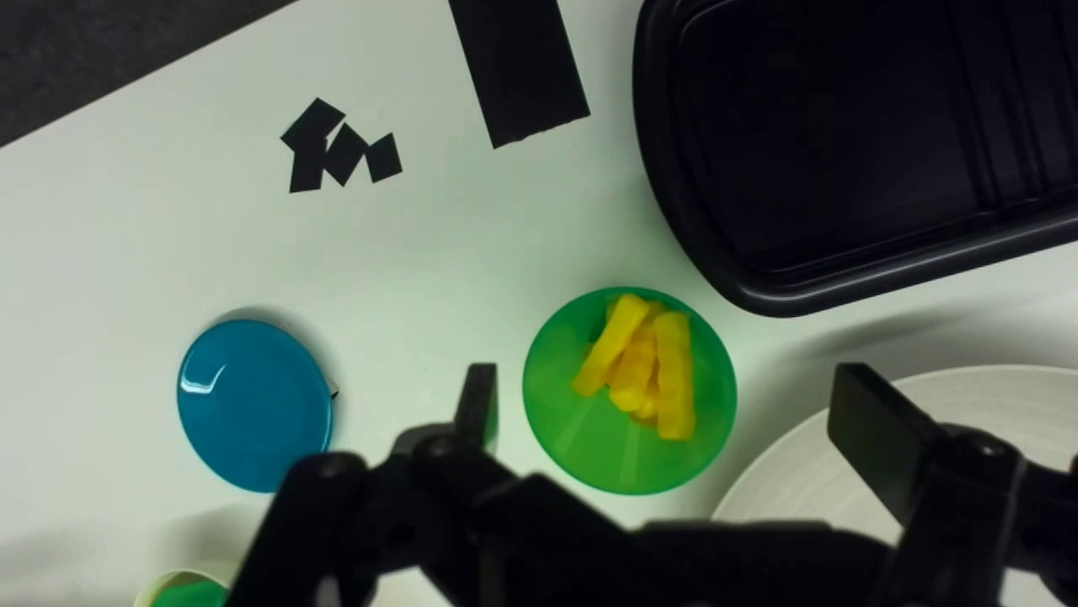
Tell me the distance from the viewpoint to the black tray.
[A] 10.5 inches [B] 5.2 inches
Answer:
A
How broad is the green cup?
[A] 3.2 inches [B] 4.8 inches [C] 7.1 inches [D] 2.2 inches
Answer:
A
Which is closest to the camera between the blue disc and the pale plate?
[A] the blue disc [B] the pale plate
Answer:
B
